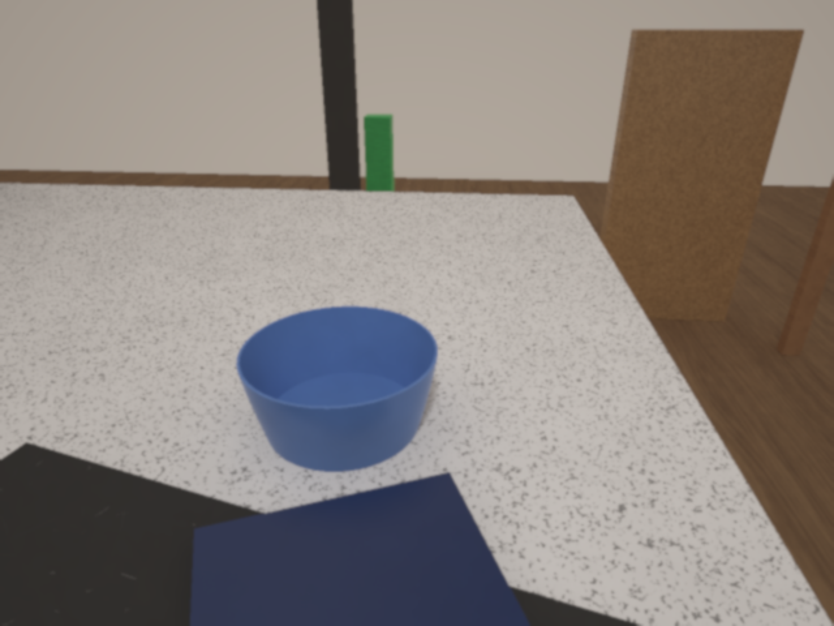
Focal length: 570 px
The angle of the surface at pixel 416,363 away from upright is 12 degrees.
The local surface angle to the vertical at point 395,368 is 13 degrees.
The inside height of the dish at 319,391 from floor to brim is 3.9 cm.
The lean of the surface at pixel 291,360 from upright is 13 degrees.
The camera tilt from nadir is 63 degrees.
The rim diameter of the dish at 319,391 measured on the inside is 9.6 cm.
